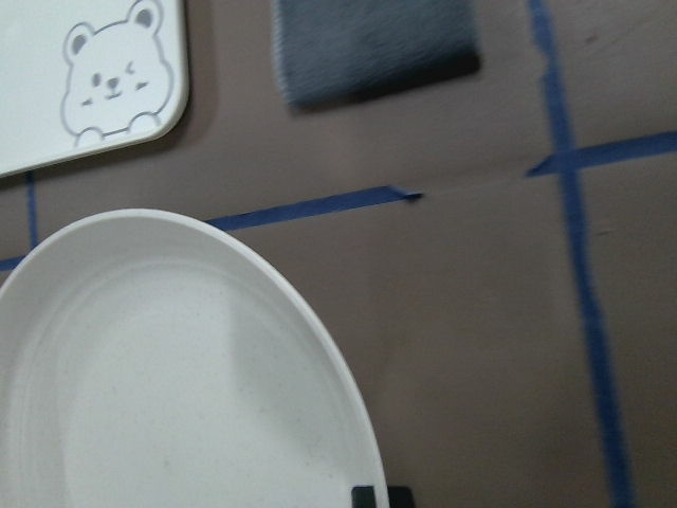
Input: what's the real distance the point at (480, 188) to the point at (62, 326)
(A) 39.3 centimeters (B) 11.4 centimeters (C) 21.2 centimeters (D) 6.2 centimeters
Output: C
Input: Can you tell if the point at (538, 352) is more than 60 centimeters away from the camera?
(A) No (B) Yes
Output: A
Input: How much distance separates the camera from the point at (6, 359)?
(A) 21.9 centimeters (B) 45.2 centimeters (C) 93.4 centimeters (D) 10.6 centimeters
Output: A
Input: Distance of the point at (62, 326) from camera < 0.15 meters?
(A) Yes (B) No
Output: B
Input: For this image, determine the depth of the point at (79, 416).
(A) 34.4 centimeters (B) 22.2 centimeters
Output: B
